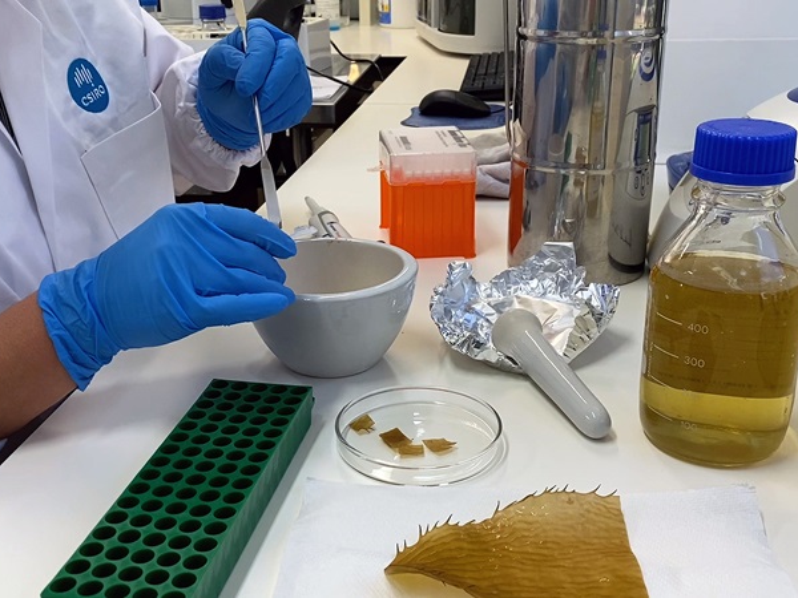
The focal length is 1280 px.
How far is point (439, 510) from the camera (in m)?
0.735
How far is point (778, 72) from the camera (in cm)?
126.5
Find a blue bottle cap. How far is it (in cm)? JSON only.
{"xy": [744, 152], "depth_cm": 70.0}
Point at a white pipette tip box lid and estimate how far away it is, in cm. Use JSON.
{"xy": [426, 154], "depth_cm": 104.7}
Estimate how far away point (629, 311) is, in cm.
96.0
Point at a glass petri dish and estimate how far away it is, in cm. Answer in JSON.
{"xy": [418, 428], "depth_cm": 82.4}
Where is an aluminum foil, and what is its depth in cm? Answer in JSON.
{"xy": [530, 293], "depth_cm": 92.1}
